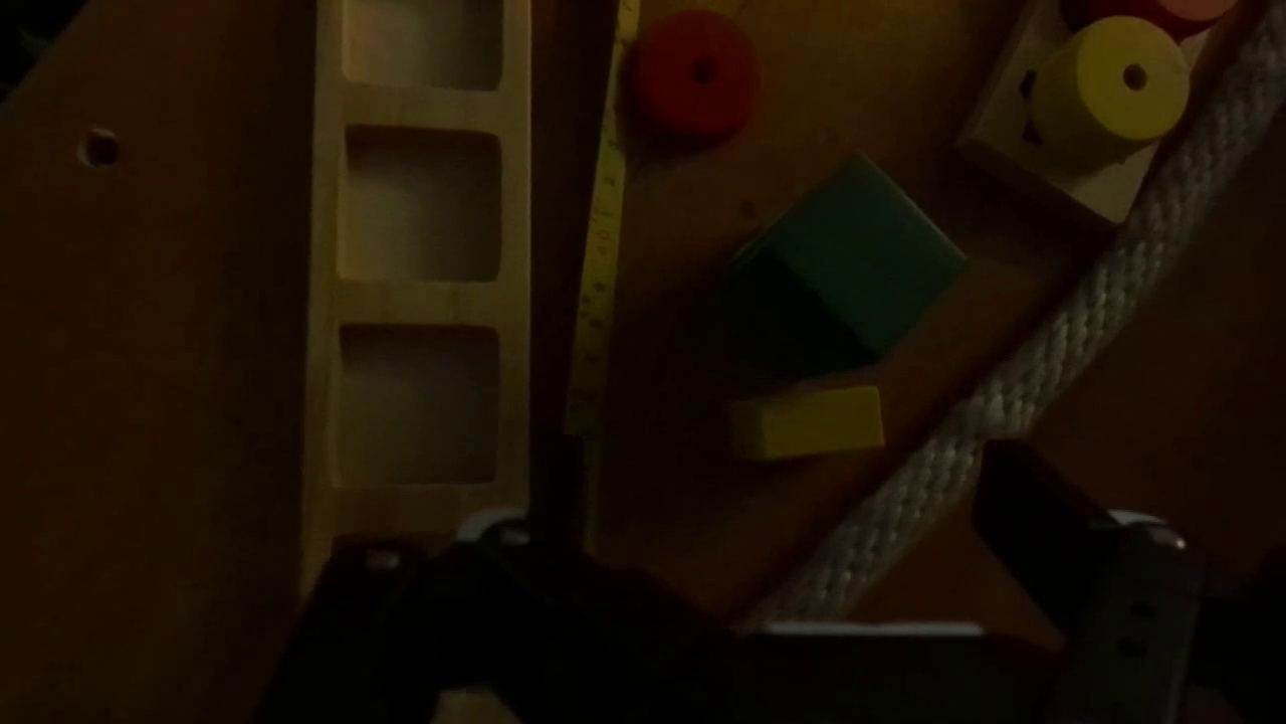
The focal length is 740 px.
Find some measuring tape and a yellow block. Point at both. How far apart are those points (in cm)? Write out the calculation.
Measuring tape: pixel (597, 251), depth ≈ 20.2 cm
Yellow block: pixel (809, 421), depth ≈ 18.3 cm
Difference in the image plane ≈ 7.0 cm
Depth difference = 20.2 - 18.3 = 1.9 cm
Total distance = √(difference in the image plane² + depth difference²) = √(7.0² + 1.9²) = 7.3 cm
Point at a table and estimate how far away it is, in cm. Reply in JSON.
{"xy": [192, 302], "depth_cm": 18.8}
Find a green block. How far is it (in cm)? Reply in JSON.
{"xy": [853, 262], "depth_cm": 15.1}
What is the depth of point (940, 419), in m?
0.218
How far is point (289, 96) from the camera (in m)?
0.196
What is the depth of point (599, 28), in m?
0.213
